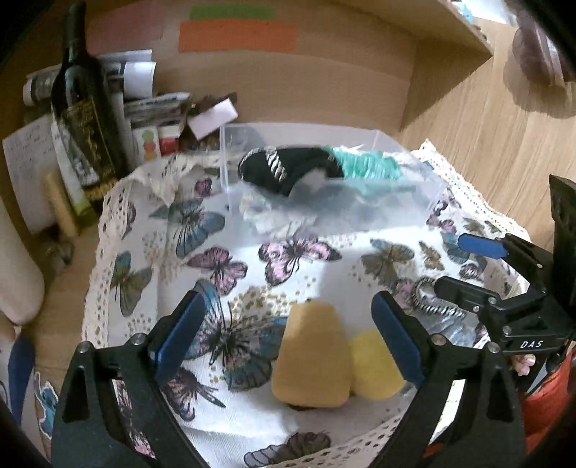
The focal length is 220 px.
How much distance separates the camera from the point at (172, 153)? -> 26.2 centimetres.
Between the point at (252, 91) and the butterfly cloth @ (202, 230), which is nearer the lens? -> The butterfly cloth @ (202, 230).
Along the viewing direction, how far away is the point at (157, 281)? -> 16.0 centimetres.
